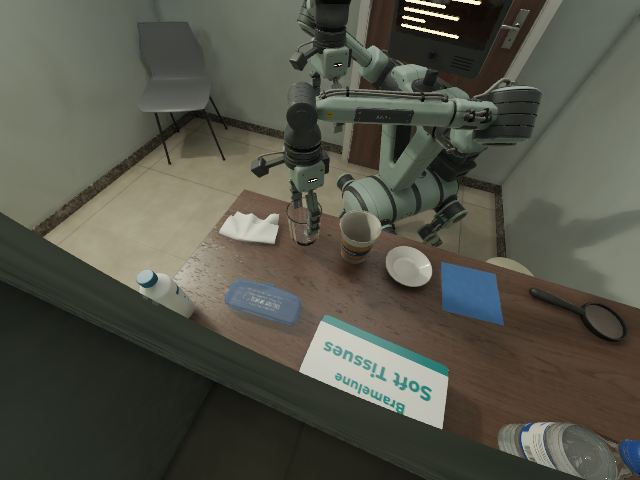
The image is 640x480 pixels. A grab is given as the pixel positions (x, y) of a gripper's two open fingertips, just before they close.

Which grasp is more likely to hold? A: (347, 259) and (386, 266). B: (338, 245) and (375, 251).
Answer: B

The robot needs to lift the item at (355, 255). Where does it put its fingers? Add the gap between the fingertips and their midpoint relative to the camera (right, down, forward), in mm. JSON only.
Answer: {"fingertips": [[336, 242], [375, 251]], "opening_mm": 86, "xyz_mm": [79, 15, 560]}

